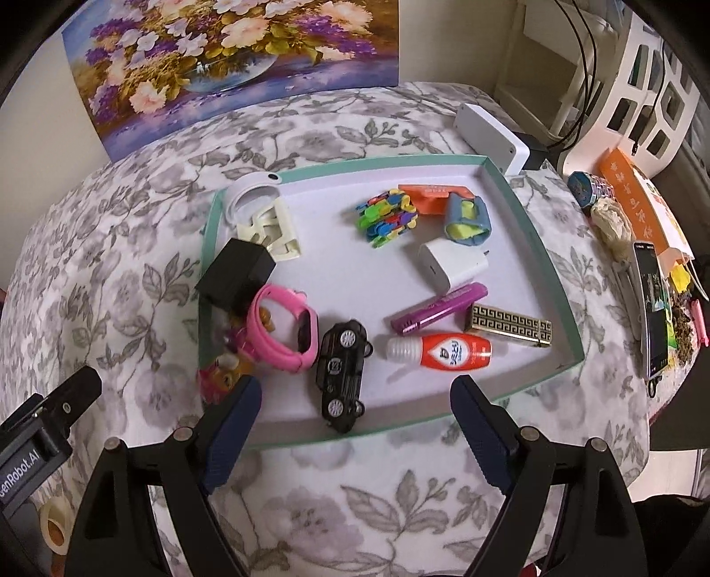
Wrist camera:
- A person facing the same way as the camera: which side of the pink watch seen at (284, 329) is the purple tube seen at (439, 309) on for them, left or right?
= right
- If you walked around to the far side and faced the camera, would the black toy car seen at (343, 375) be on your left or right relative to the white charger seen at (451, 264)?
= right
